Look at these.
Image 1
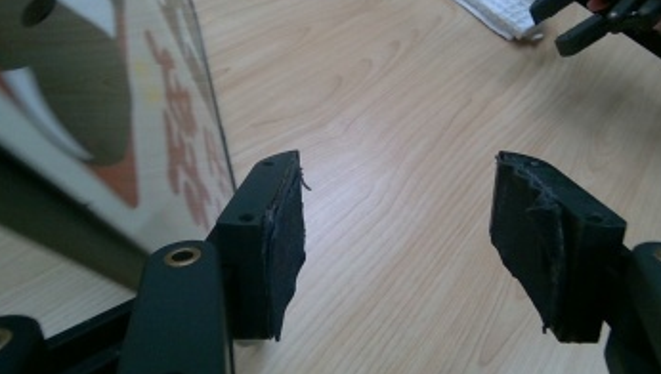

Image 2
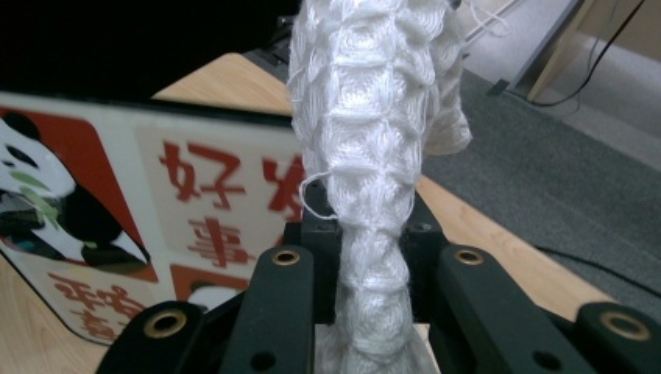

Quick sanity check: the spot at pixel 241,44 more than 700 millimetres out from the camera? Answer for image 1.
Nope.
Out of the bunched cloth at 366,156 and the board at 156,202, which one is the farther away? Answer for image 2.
The board.
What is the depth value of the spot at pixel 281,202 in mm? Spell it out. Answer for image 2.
One hundred eighty-three millimetres.
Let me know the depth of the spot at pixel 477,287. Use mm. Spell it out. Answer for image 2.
Sixty-three millimetres.
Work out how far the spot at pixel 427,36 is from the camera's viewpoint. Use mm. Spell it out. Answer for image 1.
Four hundred thirty millimetres.
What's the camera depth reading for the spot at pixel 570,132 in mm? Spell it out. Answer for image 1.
Three hundred ninety-eight millimetres.
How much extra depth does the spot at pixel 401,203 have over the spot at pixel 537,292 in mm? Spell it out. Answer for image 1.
Two hundred twenty-four millimetres.
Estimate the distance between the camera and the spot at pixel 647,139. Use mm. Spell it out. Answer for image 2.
One thousand three hundred forty millimetres.
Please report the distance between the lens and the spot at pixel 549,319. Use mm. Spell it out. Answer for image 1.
Seventy-eight millimetres.
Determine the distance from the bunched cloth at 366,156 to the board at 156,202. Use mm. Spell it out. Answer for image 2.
One hundred seventy-one millimetres.
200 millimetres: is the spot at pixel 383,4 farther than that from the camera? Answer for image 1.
Yep.
